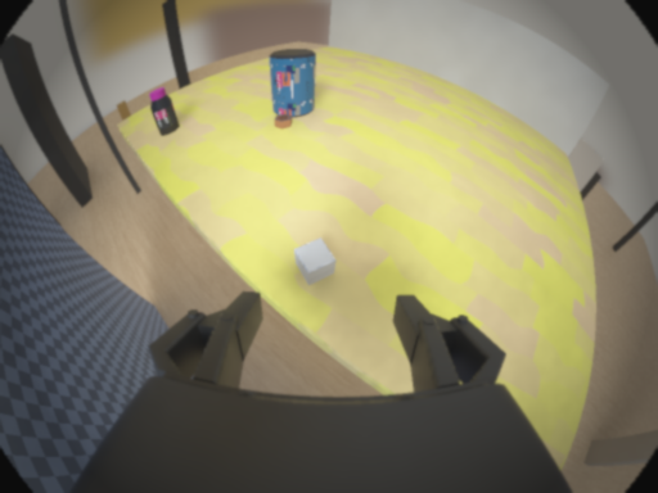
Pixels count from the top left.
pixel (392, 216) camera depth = 24 centimetres
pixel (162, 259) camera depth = 100 centimetres
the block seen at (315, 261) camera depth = 18 centimetres
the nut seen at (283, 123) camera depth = 33 centimetres
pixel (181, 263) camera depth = 100 centimetres
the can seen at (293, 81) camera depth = 30 centimetres
